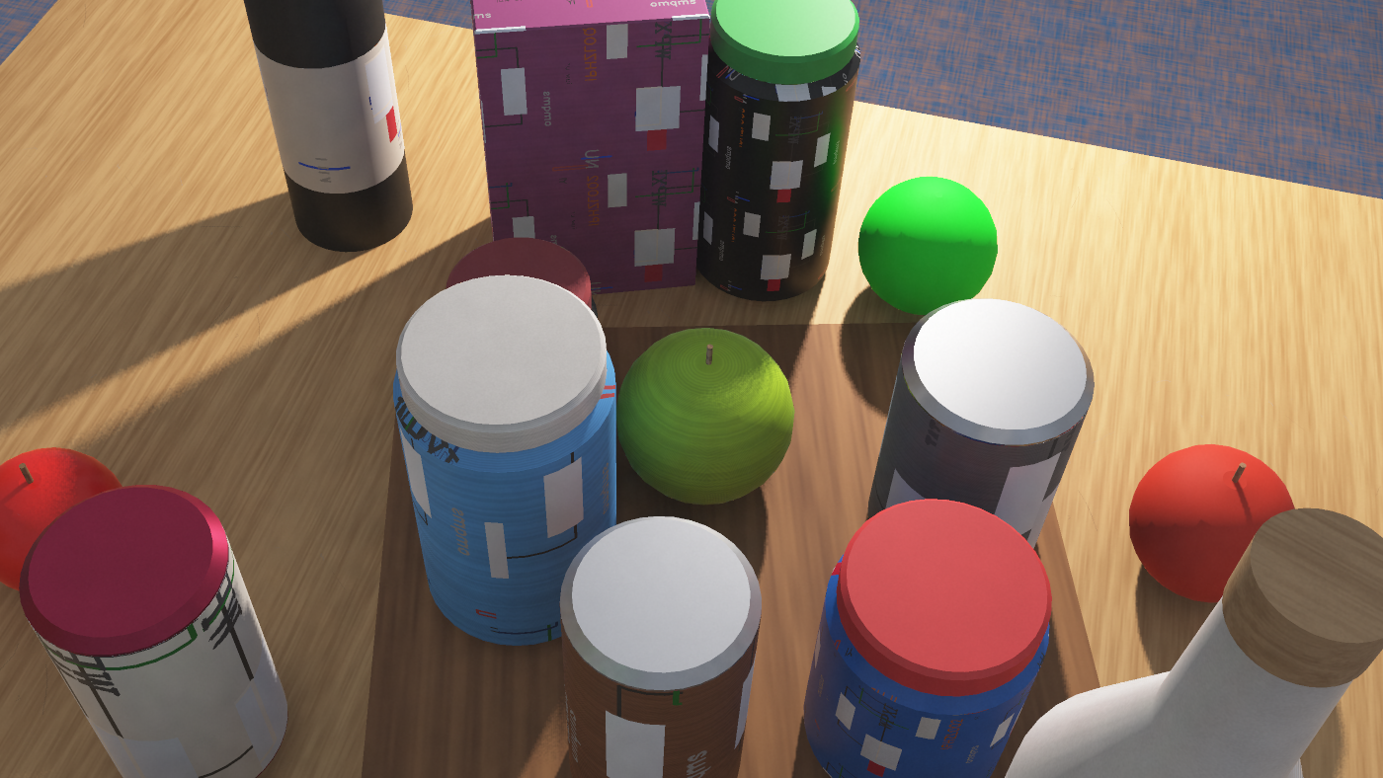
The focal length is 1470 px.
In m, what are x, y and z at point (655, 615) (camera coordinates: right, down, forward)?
(-0.012, 0.073, 0.473)

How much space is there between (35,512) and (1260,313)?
0.572m

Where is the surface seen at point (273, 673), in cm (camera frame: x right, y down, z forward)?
(-15.7, 10.7, 55.1)

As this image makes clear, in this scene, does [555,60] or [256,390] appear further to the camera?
[256,390]

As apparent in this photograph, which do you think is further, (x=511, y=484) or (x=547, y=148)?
(x=547, y=148)

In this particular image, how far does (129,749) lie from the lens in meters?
0.515

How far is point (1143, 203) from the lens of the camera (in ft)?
2.580

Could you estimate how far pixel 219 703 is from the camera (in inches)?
20.07

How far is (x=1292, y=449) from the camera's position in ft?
2.241

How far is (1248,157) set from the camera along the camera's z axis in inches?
69.76

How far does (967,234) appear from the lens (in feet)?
2.232

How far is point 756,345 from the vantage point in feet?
2.069

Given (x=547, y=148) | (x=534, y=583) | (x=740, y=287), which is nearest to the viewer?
(x=534, y=583)

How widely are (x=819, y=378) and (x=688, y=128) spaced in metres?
0.134

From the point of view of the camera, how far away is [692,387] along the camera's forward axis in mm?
602

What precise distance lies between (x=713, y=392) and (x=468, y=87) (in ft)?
1.030

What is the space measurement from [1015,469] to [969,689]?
0.101m

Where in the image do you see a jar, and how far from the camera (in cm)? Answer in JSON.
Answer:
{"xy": [774, 142], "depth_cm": 64.4}
